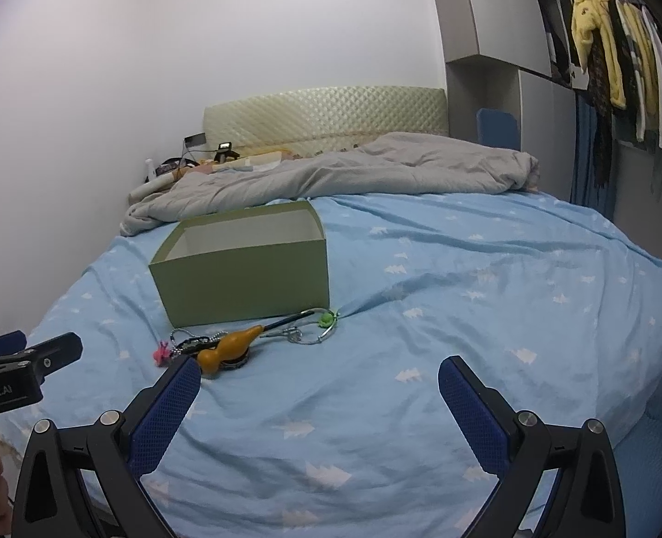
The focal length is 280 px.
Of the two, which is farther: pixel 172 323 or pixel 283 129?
pixel 283 129

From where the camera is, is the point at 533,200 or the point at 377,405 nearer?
the point at 377,405

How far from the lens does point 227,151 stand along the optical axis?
1.575 meters

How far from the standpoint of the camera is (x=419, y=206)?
2.438 ft

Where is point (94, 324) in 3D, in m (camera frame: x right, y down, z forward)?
(-0.418, 0.097, 0.367)

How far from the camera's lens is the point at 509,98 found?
56.52 inches

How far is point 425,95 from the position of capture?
1671 mm

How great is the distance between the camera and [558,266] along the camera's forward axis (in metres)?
0.419

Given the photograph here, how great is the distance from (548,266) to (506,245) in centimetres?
10.1

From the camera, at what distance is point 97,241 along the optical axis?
108.2 cm

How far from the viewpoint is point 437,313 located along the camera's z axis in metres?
0.352

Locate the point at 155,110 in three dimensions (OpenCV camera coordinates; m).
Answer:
(-1.287, -1.196, 1.565)

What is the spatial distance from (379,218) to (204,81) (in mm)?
1796

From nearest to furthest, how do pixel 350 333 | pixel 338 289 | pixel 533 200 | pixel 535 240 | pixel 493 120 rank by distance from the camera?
pixel 350 333, pixel 338 289, pixel 535 240, pixel 533 200, pixel 493 120

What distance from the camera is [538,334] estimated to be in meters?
0.283

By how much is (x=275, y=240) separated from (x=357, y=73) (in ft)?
5.803

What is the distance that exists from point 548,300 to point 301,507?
42.3 centimetres

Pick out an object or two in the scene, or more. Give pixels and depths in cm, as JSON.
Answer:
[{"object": "green charm", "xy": [323, 323], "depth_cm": 35.7}, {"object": "orange gourd pendant", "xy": [228, 346], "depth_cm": 28.6}, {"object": "pink charm", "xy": [162, 354], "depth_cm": 29.7}]
